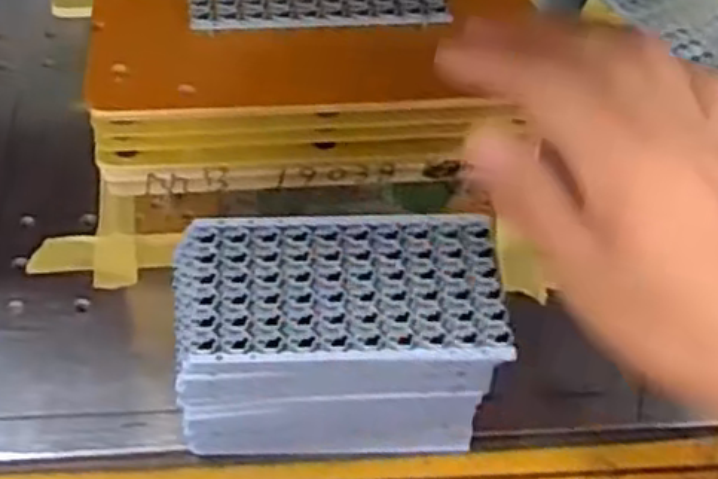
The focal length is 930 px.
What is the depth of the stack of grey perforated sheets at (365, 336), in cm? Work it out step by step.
Endpoints: (175, 336), (514, 336)
Actual size ≈ 13.6 cm
Apparent size = 514 - 175 = 339 px
Depth = focal length · actual size / apparent size = 930 · 13.6 / 339 = 37.3 cm
